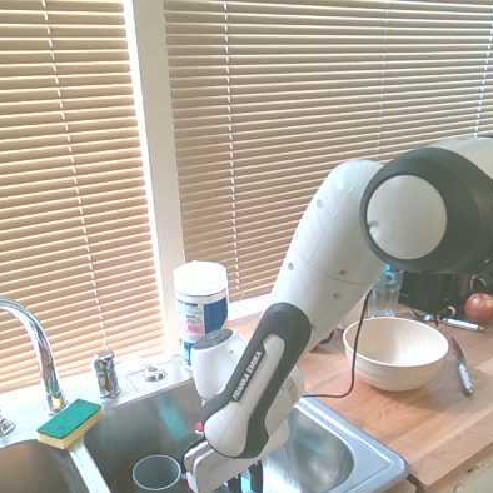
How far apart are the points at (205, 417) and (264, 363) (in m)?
0.14
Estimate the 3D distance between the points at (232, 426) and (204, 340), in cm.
16.8
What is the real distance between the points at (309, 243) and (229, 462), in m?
0.44
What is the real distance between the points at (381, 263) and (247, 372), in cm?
20.5
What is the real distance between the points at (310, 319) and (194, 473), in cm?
36.9
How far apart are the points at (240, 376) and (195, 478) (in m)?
0.27
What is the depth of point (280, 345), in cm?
58.3
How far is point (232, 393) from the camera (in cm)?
63.8
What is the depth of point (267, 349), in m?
0.59
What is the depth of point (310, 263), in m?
0.56
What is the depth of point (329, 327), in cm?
58.9
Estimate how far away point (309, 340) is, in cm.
58.1
